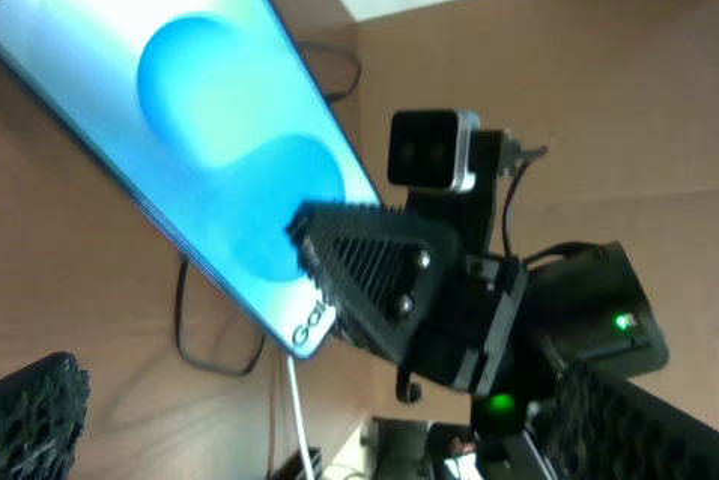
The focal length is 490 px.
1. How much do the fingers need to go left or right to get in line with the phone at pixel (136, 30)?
left 0.049 m
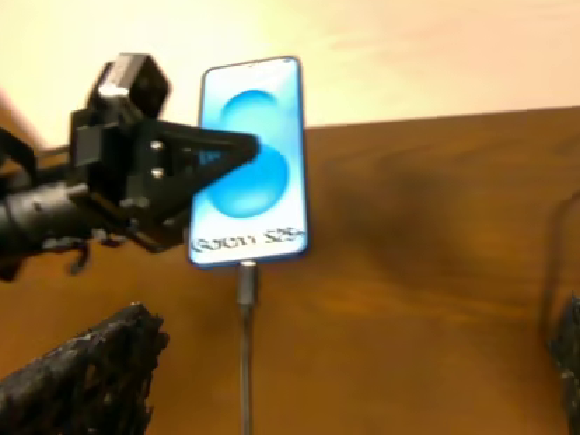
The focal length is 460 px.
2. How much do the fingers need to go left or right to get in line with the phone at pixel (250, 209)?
left 0.059 m
